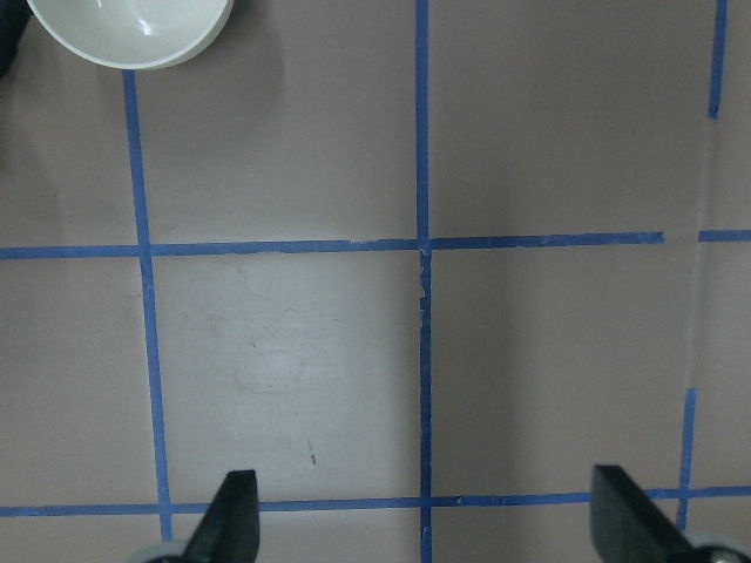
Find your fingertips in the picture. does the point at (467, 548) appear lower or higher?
Lower.

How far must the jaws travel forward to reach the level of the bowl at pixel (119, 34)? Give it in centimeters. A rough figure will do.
About 29 centimeters.

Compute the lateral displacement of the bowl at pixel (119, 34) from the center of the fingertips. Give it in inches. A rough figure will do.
Left by 9 inches.

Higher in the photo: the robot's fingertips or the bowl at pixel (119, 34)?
The bowl at pixel (119, 34).

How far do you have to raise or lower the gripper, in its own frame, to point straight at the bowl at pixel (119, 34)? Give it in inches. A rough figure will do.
Up by 9 inches.

